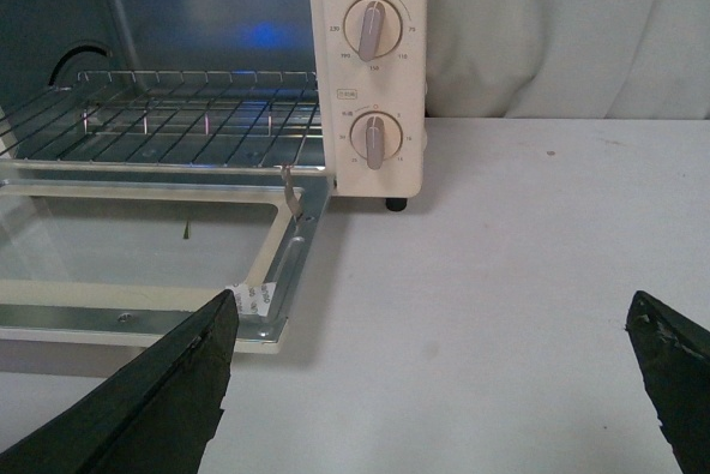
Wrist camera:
Prompt: Distance between end-effector fingertips and the knobs?
1. 46.2 centimeters 2. 22.3 centimeters 3. 32.1 centimeters
Response: 2

